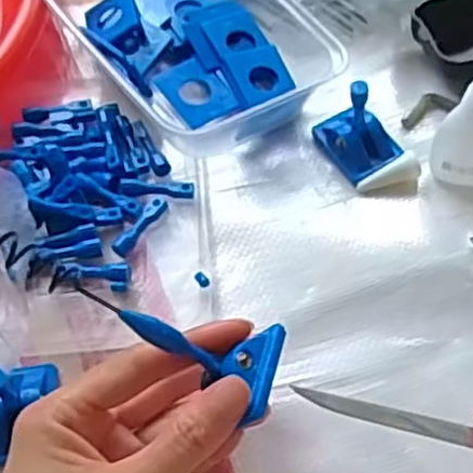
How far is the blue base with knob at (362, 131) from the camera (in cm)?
40.3
